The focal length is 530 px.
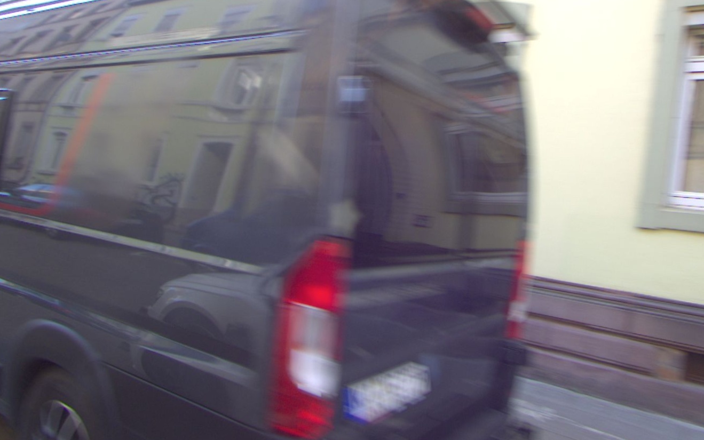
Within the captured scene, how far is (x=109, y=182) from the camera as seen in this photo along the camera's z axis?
216 cm

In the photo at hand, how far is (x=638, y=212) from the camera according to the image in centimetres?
464

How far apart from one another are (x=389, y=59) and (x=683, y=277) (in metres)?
3.87

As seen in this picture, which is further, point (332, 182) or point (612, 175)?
point (612, 175)

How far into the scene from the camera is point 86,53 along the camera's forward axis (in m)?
2.44

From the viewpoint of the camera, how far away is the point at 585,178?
4937mm

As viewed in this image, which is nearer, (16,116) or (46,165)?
(46,165)

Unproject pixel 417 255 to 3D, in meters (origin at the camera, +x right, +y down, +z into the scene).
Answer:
(0.26, 0.13, 2.03)

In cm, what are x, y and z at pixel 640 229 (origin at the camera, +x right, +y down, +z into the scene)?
(265, 9, 460)

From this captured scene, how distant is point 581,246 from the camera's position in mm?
4905

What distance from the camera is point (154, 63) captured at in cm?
213

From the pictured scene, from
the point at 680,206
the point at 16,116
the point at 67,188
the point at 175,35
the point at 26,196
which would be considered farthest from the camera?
the point at 680,206

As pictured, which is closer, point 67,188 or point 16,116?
point 67,188

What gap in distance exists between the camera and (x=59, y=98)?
8.14ft

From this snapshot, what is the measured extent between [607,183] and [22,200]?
453cm

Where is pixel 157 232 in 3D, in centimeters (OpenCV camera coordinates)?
(-70, 4, 199)

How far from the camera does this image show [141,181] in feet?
6.65

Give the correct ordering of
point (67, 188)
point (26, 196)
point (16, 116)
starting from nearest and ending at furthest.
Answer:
point (67, 188) < point (26, 196) < point (16, 116)

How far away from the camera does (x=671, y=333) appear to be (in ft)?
13.9

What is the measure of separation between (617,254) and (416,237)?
11.5 feet

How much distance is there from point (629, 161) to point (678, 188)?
492mm

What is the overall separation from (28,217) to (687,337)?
4671 millimetres

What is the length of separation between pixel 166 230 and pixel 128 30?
0.86m
